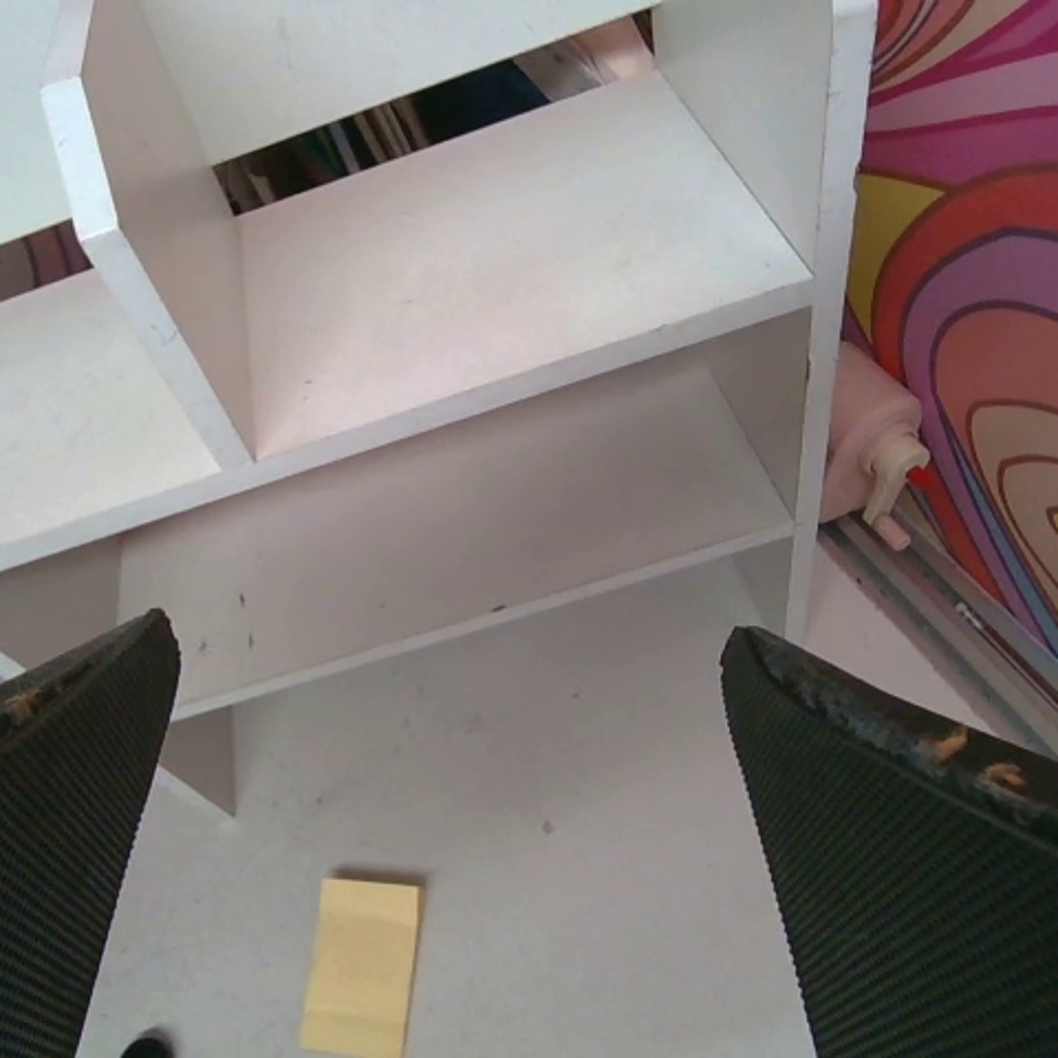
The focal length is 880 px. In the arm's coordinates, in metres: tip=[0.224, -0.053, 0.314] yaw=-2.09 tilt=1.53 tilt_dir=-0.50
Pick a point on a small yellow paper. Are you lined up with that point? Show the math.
Small yellow paper: pixel (364, 946)
Spot straight below the gripper: (635, 985)
Error right in the image ≈ -0.128 m
Error up in the image ≈ 0.020 m
Image right, in the arm's axes = (cos(yaw), sin(yaw)) = (cos(-2.09), sin(-2.09)) = (-0.496, -0.868)
Image up, in the arm's axes = (-sin(yaw), cos(yaw)) = (0.868, -0.496)
Move = error right × image right + error up × image up = -0.128 × (-0.496, -0.868) + 0.020 × (0.868, -0.496) = (0.081, 0.101) m
Goal = tip + move = (0.224, -0.053) + (0.081, 0.101) = (0.305, 0.048) m
Distance to move = √(0.081² + 0.101²) = 0.129 m
Lined up (within 0.02 m)? 0.129 ≥ 0.02, so no
